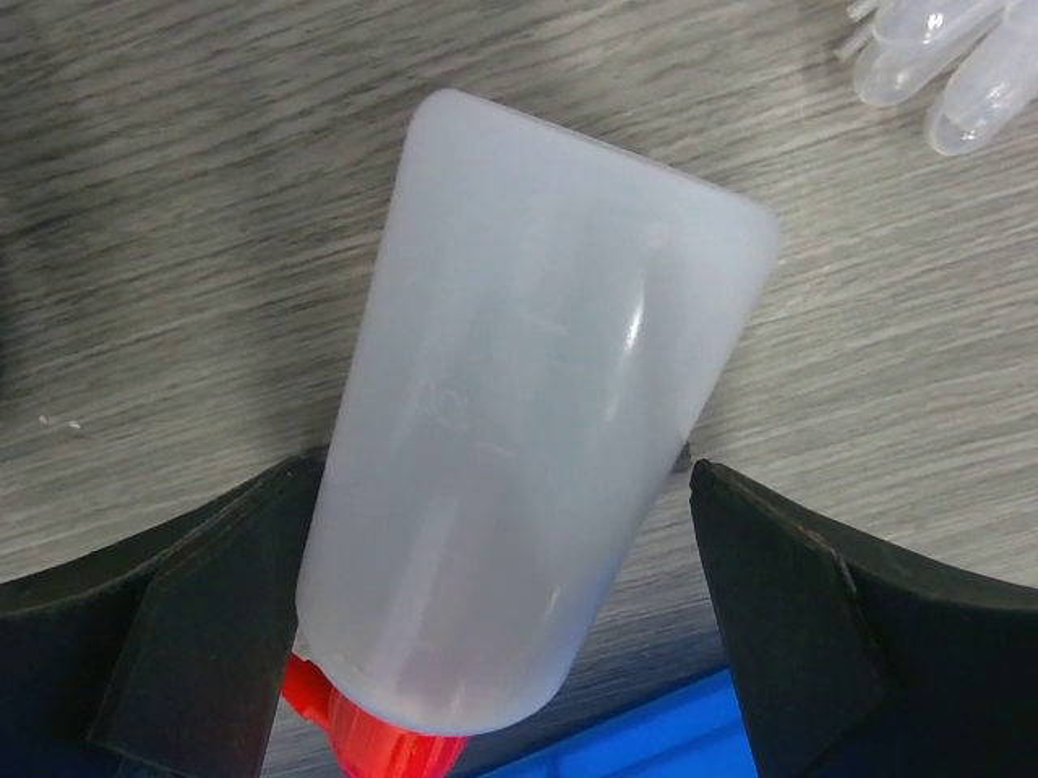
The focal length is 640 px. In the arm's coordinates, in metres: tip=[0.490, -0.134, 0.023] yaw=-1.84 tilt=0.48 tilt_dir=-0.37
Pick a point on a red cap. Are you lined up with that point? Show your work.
Red cap: at (373, 749)
Going straight down, the gripper lands at: (506, 470)
Offset right in the image: about -0.029 m
Offset up in the image: about -0.045 m
Image right, in the arm's axes = (cos(yaw), sin(yaw)) = (cos(-1.84), sin(-1.84)) = (-0.266, -0.964)
Image up, in the arm's axes = (-sin(yaw), cos(yaw)) = (0.964, -0.266)
Move = offset right * image right + offset up * image up = -0.029 * (-0.266, -0.964) + (-0.045) * (0.964, -0.266) = (-0.036, 0.040) m
Target = tip + move = (0.490, -0.134) + (-0.036, 0.040) = (0.454, -0.094) m
Distance to move = sqrt((-0.036)^2 + 0.040^2) = 0.054 m
Lined up (within 0.02 m)? 0.054 >= 0.02, so no
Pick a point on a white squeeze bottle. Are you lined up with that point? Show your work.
White squeeze bottle: at (568, 284)
Going straight down, the gripper lands at: (506, 470)
Offset right in the image: about 0.006 m
Offset up in the image: about 0.056 m
Image right, in the arm's axes = (cos(yaw), sin(yaw)) = (cos(-1.84), sin(-1.84)) = (-0.266, -0.964)
Image up, in the arm's axes = (-sin(yaw), cos(yaw)) = (0.964, -0.266)
Move = offset right * image right + offset up * image up = 0.006 * (-0.266, -0.964) + 0.056 * (0.964, -0.266) = (0.052, -0.021) m
Target = tip + move = (0.490, -0.134) + (0.052, -0.021) = (0.542, -0.155) m
Distance to move = sqrt(0.052^2 + (-0.021)^2) = 0.056 m
Lined up (within 0.02 m)? 0.056 >= 0.02, so no
